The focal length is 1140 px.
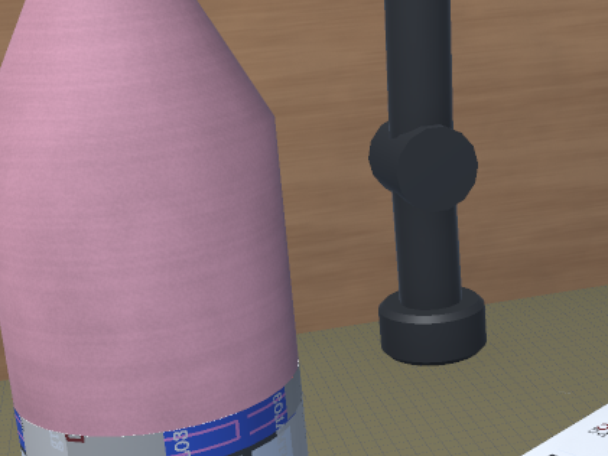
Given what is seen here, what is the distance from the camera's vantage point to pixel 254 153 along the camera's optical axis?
0.318 metres

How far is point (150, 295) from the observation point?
306mm

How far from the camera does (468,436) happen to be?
2.102 feet

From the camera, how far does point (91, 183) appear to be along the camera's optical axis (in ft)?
0.976

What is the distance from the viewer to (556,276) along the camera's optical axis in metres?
0.858

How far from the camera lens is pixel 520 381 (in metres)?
0.707

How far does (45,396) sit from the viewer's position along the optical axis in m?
0.322

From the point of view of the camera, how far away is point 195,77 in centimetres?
30.9

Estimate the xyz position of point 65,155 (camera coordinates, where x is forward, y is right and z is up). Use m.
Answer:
(0.297, -0.062, 0.019)

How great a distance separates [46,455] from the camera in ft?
1.078
